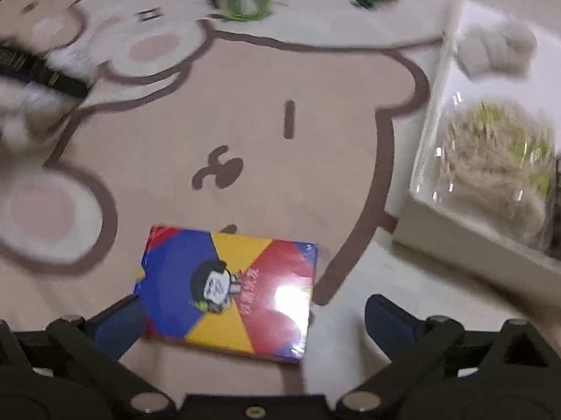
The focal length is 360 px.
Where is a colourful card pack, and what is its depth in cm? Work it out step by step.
Pixel: (219, 291)
Endpoints: (216, 348), (230, 234)
Span in pixels = sqrt((230 - 216)^2 + (348 - 234)^2) = 115 px
Actual span: about 5.8 cm
Depth = focal length * actual span / span in pixels = 360 * 5.8 / 115 = 18.2 cm
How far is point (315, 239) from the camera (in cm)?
20.0
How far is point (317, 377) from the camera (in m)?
0.165
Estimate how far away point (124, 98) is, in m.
0.271
